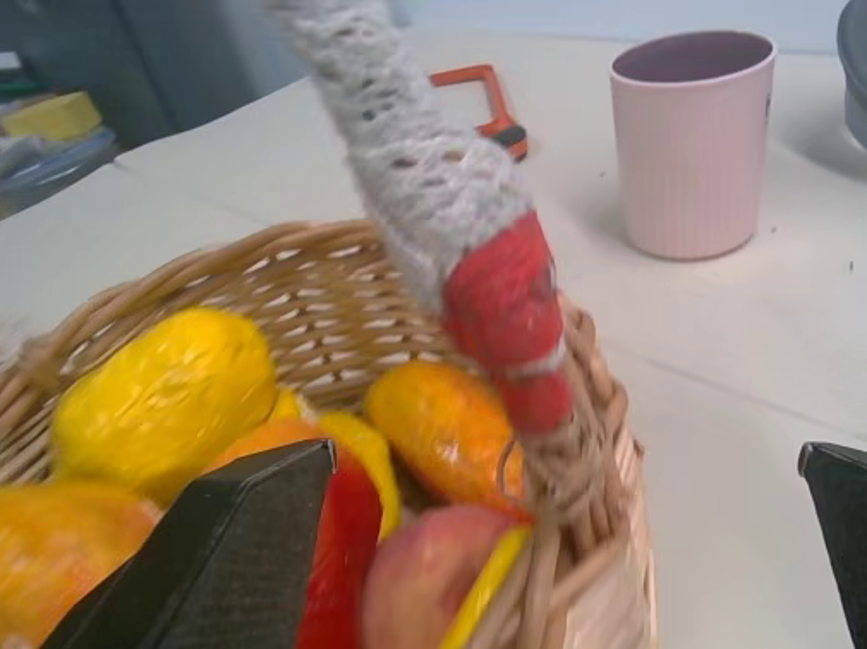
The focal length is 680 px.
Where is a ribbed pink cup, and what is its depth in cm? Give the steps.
Pixel: (692, 141)
Opposite edges: (617, 145), (764, 145)
Span in the image = 764 - 617 = 147 px
Actual span ≈ 7.1 cm
Distance = focal length × actual span / span in the image = 680 × 7.1 / 147 = 32.8 cm
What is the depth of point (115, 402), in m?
0.202
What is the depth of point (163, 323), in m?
0.216
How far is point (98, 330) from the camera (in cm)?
21.7
